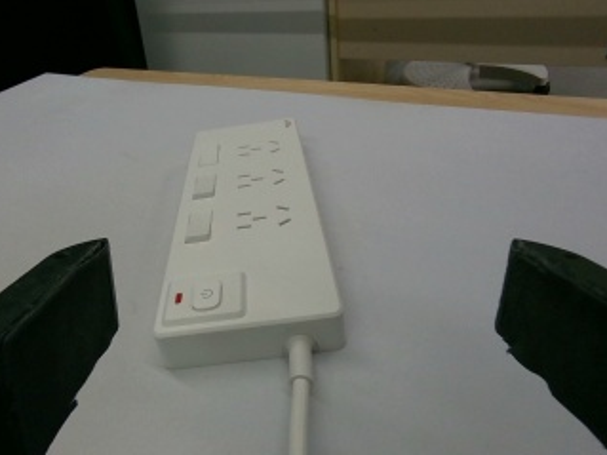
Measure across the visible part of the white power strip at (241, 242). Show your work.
Real span ≈ 8.4 cm
Edges: (170, 252), (322, 232)
Apparent span = √((322 − 170)² + (252 − 232)²) = 153 px
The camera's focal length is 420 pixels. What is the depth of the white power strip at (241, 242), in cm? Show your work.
Depth = focal length × real span ÷ apparent span = 420 × 8.4 ÷ 153 = 23.1 cm
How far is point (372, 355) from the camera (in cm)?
18.6
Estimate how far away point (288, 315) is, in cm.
18.2
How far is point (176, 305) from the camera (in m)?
0.19
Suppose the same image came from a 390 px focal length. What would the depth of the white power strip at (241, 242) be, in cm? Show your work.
Depth = focal length × real span ÷ apparent span = 390 × 8.4 ÷ 153 = 21.4 cm
